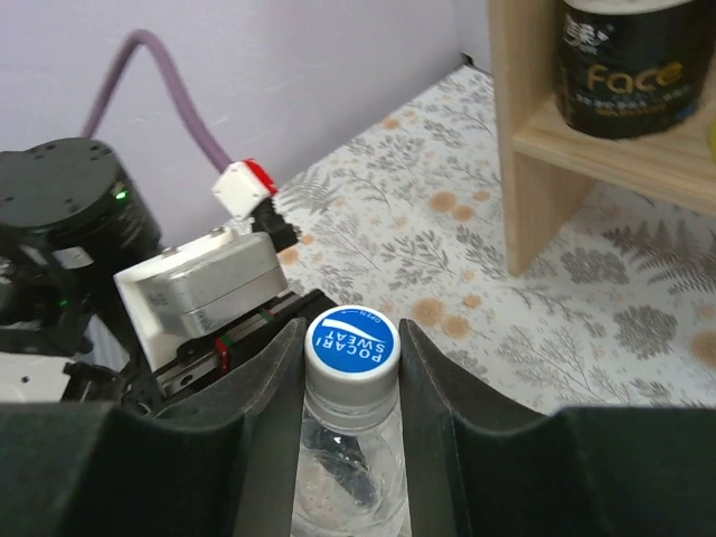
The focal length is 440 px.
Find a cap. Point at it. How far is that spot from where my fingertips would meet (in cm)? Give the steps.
Where the fingertips would meet: pixel (354, 330), depth ≈ 14.9 cm
Cap: pixel (351, 340), depth ≈ 13.2 cm
Ahead = object depth - fingertip depth = 13.2 - 14.9 = -1.7 cm
Right of the fingertips ≈ -0.1 cm
Down from the fingertips ≈ 0.1 cm
Distance = √(ahead² + right² + down²) = √((-1.7)² + (-0.1)² + 0.1²) = 1.7 cm
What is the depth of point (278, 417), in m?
0.090
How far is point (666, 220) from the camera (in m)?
0.513
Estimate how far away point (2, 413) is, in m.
0.034
